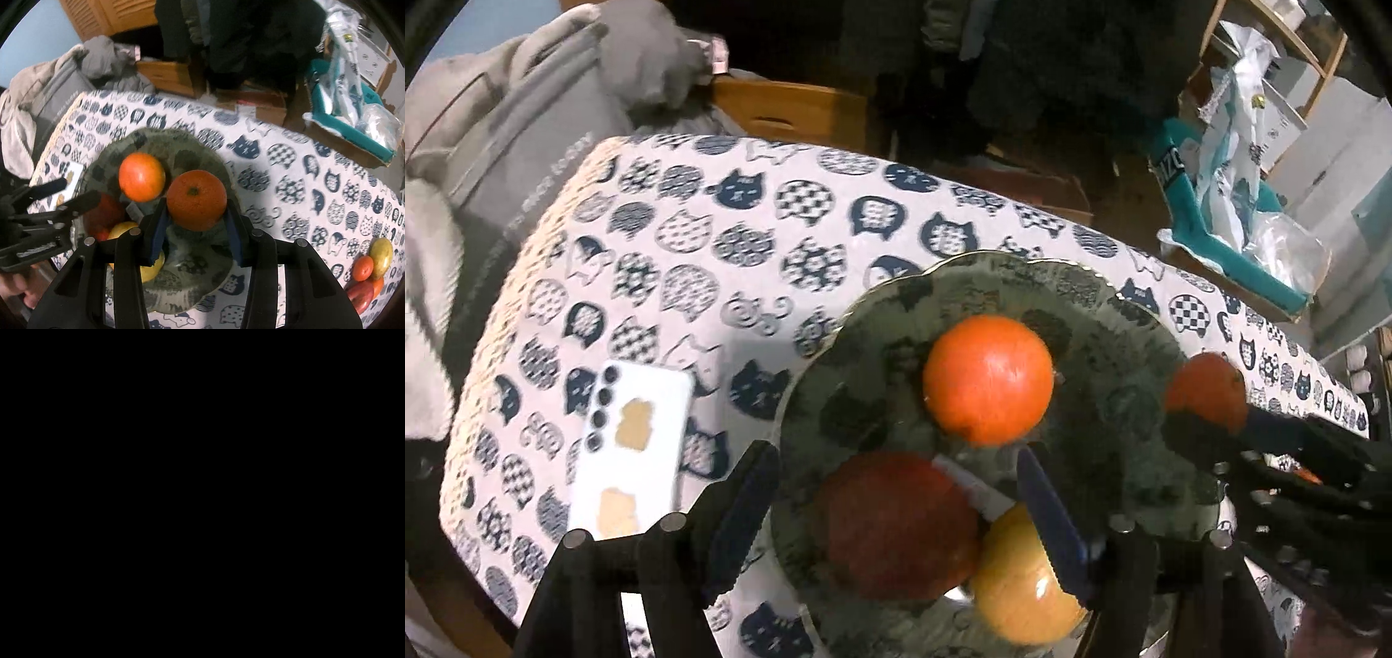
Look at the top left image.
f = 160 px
From the lens, the orange at (195, 204) is about 9.4 centimeters away.
From the lens, pixel (134, 240) is about 6.7 centimeters away.
From the lens, pixel (113, 135) is about 27.7 centimeters away.
From the lens, pixel (195, 226) is about 9.7 centimeters away.
